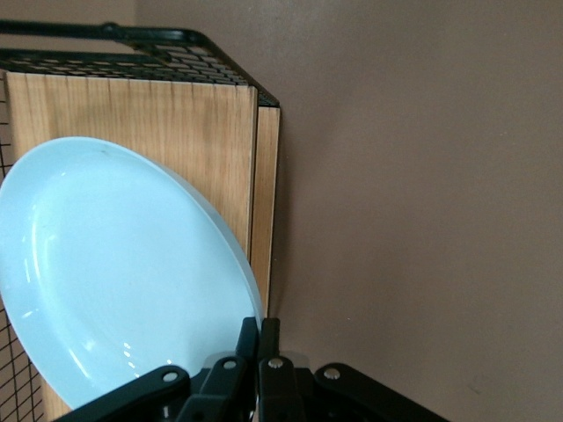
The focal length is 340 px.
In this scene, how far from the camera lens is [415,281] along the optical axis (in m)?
0.374

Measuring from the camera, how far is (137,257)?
180 mm

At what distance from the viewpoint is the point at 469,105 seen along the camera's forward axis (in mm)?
328

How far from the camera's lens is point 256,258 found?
13.22 inches

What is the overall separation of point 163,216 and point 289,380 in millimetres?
99

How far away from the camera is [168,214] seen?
0.539ft

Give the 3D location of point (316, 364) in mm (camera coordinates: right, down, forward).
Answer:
(39, 184, 410)

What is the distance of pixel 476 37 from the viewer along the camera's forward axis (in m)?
0.314

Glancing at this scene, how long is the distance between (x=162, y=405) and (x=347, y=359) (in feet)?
1.118

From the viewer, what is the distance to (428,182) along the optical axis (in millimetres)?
348

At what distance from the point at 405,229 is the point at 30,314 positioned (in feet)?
1.068

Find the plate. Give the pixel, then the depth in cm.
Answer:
(115,265), 18.6 cm

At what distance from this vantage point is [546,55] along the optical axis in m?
0.313

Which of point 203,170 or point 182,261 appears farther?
point 203,170

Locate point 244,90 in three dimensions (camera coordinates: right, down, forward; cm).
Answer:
(-2.1, -6.7, 18.8)

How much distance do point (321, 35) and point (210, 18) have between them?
109 mm

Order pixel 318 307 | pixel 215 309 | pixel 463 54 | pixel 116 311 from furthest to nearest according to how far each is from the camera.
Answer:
pixel 318 307 → pixel 463 54 → pixel 116 311 → pixel 215 309

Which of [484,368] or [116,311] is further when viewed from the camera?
[484,368]
